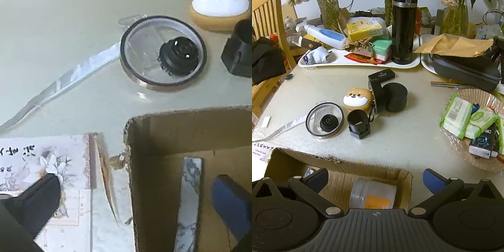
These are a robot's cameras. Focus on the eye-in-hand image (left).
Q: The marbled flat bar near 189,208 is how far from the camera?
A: 23.7 centimeters
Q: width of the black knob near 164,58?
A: 4.2 centimeters
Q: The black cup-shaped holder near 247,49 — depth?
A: 28.2 centimeters
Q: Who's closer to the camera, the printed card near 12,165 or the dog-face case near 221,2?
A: The printed card
